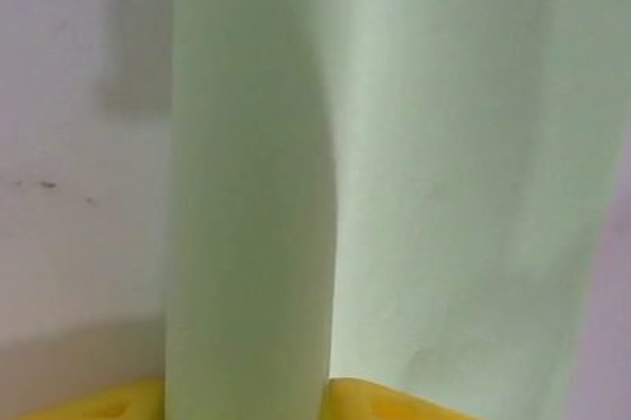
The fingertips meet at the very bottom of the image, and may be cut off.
Input: Say how far the tool tip is from the pale green sheet at 414,22. Answer in a sentence.
Output: The Euclidean distance from the gripper fingertips to the pale green sheet at 414,22 is 64 mm.
